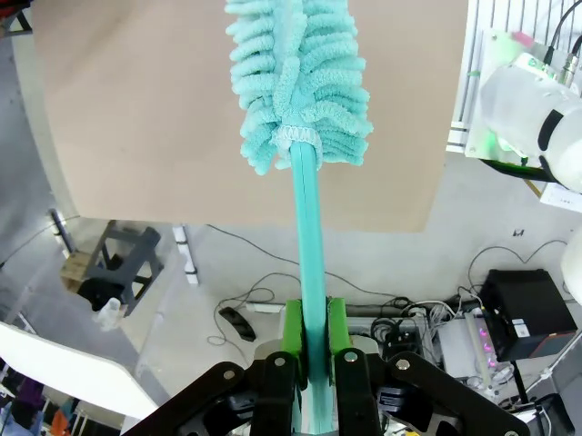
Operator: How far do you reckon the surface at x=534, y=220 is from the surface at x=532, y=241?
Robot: 15.6 cm
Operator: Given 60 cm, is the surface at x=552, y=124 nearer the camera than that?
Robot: Yes
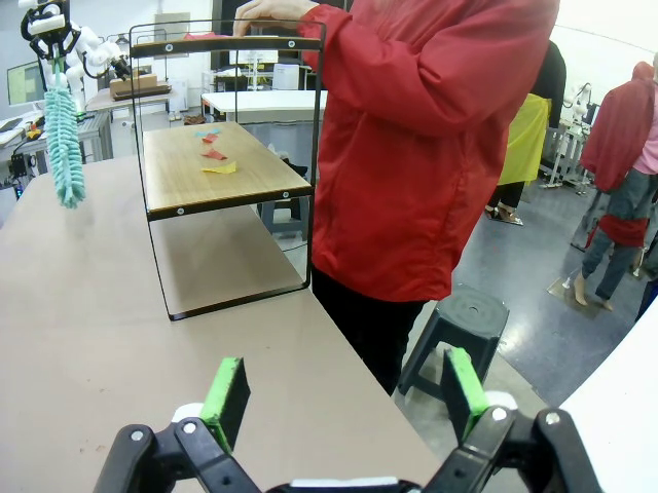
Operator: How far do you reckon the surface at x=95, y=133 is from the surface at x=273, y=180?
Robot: 169.8 cm
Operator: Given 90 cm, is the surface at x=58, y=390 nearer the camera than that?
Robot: Yes
